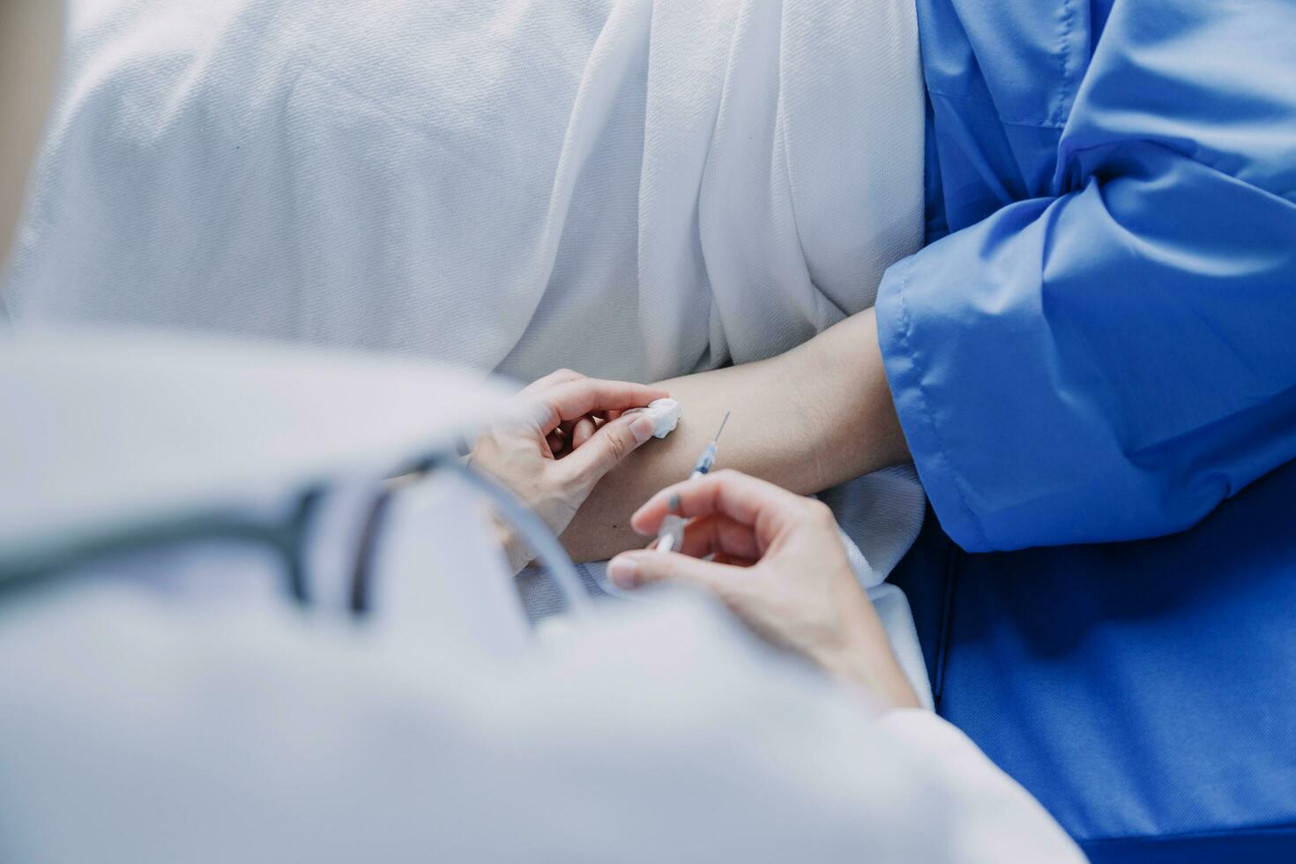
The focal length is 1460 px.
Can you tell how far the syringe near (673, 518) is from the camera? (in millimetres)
716 millimetres
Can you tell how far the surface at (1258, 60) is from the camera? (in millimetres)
771 millimetres
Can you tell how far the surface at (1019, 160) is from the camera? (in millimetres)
835 millimetres
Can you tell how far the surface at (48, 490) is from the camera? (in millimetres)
432 millimetres
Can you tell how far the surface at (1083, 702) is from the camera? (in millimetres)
821 millimetres
